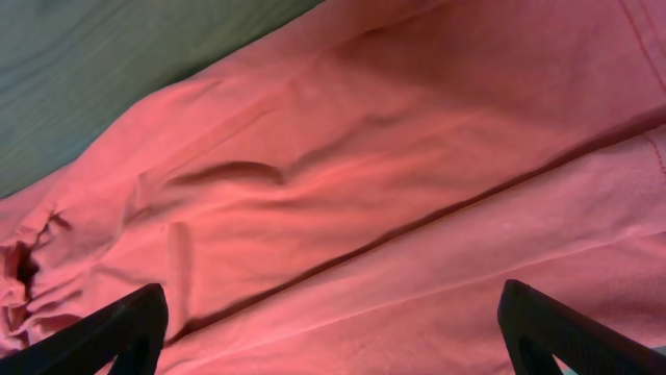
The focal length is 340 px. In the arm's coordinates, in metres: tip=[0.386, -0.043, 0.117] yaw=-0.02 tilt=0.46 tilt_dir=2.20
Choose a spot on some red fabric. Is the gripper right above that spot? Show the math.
Red fabric: pixel (364, 188)
Spot straight below the gripper: (387, 227)
Gap right in the picture ≈ -0.014 m
Gap up in the picture ≈ 0.025 m
Picture right, in the arm's axes = (cos(yaw), sin(yaw)) = (cos(-0.02), sin(-0.02)) = (1.000, -0.020)
Picture up, in the arm's axes = (-sin(yaw), cos(yaw)) = (0.020, 1.000)
Move = gap right · picture right + gap up · picture up = -0.014 · (1.000, -0.020) + 0.025 · (0.020, 1.000) = (-0.013, 0.025) m
Goal = tip + move = (0.386, -0.043) + (-0.013, 0.025) = (0.373, -0.018) m
Length of the move = √((-0.013)² + 0.025²) = 0.028 m
Lined up (within 0.02 m)? 0.028 ≥ 0.02, so no
